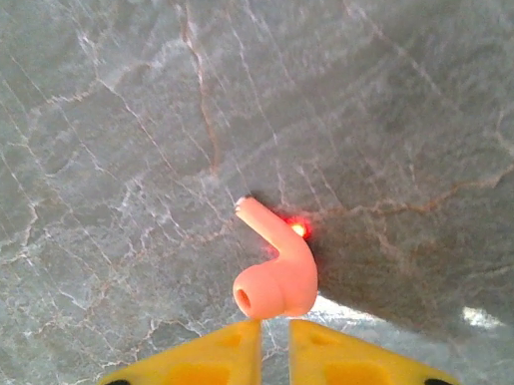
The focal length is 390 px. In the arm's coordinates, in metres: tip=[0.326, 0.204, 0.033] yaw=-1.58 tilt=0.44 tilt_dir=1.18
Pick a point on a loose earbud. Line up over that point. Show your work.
Loose earbud: at (275, 279)
Going straight down, the gripper lands at: (280, 331)
Gap right in the image ≈ -0.001 m
Gap up in the image ≈ 0.014 m
Image right, in the arm's axes = (cos(yaw), sin(yaw)) = (cos(-1.58), sin(-1.58)) = (-0.009, -1.000)
Image up, in the arm's axes = (-sin(yaw), cos(yaw)) = (1.000, -0.009)
Move = gap right · image right + gap up · image up = -0.001 · (-0.009, -1.000) + 0.014 · (1.000, -0.009) = (0.014, 0.001) m
New position = tip + move = (0.326, 0.204) + (0.014, 0.001) = (0.340, 0.205) m
Distance to move = √(0.014² + 0.001²) = 0.014 m
Already lined up (within 0.02 m)? 0.014 < 0.02, so yes
